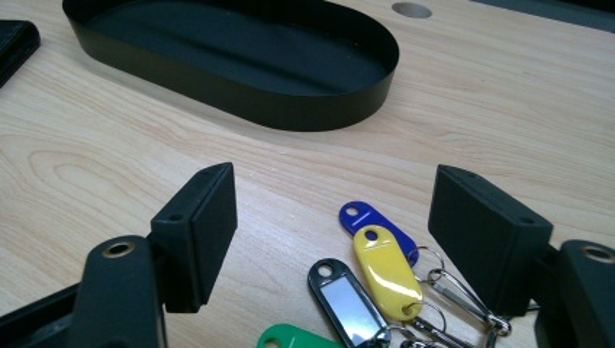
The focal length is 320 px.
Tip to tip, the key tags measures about 48 mm.
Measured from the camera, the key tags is 146 mm away.
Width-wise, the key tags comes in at 21 mm.
